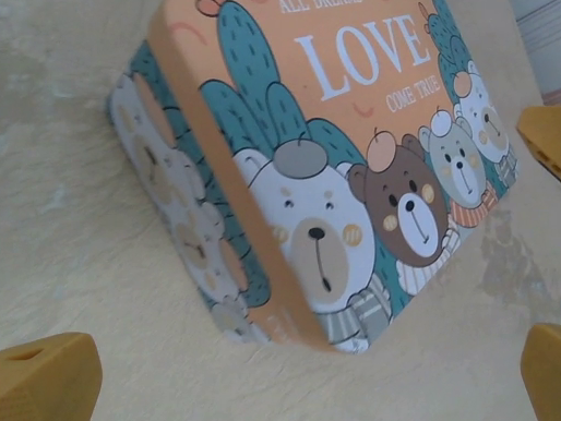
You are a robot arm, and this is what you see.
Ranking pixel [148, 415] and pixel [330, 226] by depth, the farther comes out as pixel [148, 415].
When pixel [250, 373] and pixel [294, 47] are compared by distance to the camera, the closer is pixel [294, 47].
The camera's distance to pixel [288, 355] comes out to 20.6 centimeters.
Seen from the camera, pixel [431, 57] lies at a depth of 20.4 centimeters.
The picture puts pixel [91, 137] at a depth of 17.4 centimeters.
